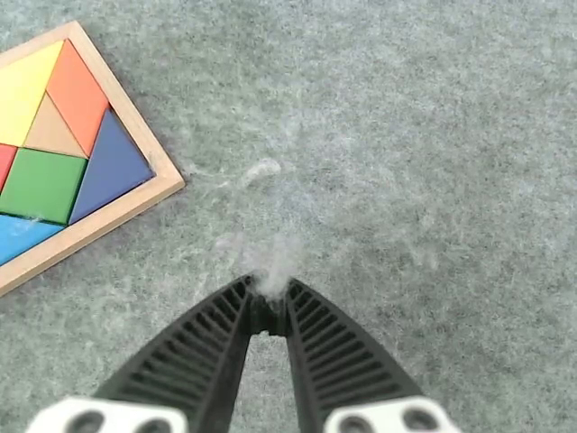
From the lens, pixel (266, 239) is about 0.222 m away.
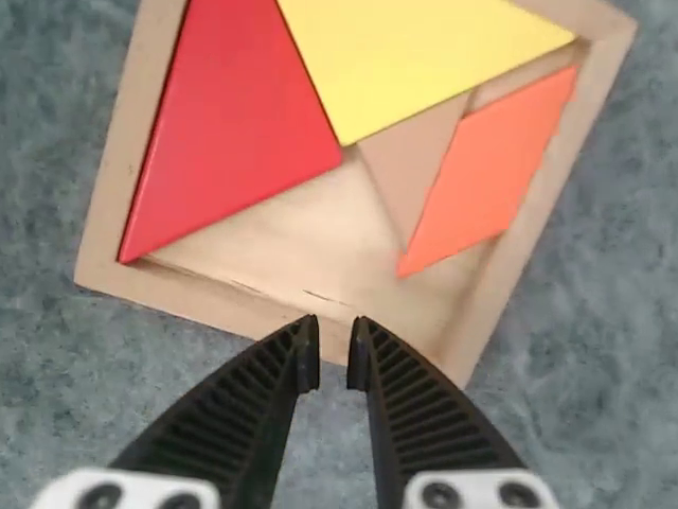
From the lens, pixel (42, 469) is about 0.161 m away.
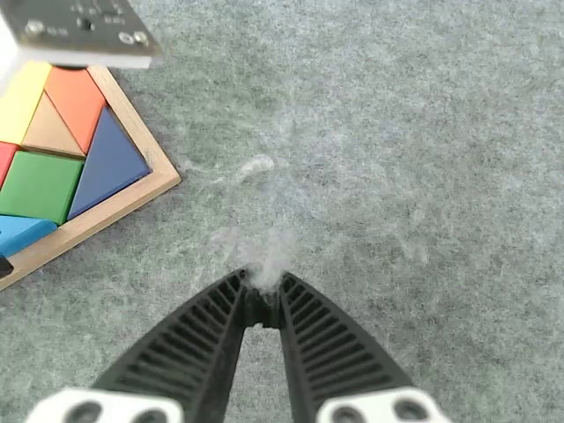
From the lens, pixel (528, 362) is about 0.213 m away.
